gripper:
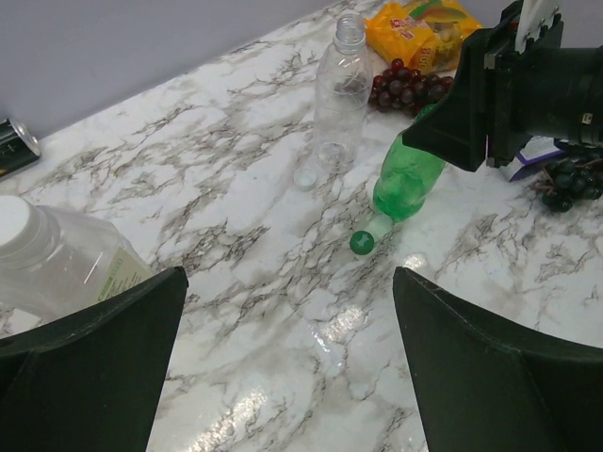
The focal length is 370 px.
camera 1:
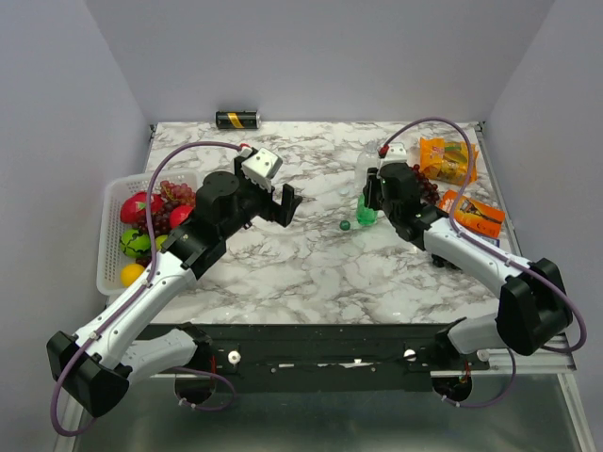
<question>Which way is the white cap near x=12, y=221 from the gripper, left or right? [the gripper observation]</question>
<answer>left</answer>
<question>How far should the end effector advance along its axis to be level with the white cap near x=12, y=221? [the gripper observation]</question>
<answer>6.6 centimetres</answer>
